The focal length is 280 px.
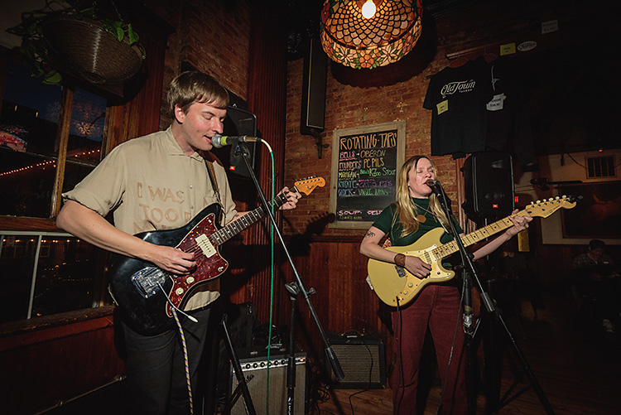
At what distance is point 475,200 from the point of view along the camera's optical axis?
8.60 feet

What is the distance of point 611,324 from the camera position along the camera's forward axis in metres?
4.91

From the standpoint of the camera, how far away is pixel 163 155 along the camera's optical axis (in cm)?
164

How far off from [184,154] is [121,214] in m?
0.49

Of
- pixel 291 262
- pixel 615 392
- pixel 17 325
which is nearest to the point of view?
pixel 291 262

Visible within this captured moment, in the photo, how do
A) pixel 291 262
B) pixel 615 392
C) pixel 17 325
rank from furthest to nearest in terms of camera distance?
pixel 615 392
pixel 17 325
pixel 291 262

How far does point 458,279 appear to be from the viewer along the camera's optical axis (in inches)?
93.7

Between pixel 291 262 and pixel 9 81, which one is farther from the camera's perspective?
pixel 9 81

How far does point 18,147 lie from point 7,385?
147 centimetres

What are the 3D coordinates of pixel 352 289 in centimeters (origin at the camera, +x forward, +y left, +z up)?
(346, -52, -101)

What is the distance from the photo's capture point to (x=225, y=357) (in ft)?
7.67

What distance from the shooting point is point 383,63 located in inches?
114

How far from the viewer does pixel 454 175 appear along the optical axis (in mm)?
3197

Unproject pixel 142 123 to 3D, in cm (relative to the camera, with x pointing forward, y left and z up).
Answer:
(241, 144, 73)

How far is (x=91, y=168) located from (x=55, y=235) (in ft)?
1.88

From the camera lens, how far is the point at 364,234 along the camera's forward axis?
3514 millimetres

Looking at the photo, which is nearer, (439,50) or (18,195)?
(18,195)

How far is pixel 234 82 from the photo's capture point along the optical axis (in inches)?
136

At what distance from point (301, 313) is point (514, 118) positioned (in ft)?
11.0

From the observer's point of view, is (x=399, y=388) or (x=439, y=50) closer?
(x=399, y=388)

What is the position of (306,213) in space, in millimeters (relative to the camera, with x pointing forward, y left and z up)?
(3979, 53, -82)

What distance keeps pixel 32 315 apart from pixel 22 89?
1.54 meters

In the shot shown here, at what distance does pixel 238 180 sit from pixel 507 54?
10.7 ft
